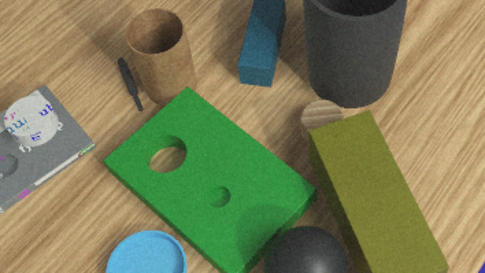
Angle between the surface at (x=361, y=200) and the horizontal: 0 deg
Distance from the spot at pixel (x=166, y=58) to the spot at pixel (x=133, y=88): 0.07 m
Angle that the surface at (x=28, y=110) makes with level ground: 0 deg
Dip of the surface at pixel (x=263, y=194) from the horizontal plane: 0 deg
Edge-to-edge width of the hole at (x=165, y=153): 0.03 m
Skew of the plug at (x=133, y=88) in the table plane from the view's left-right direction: 67 deg
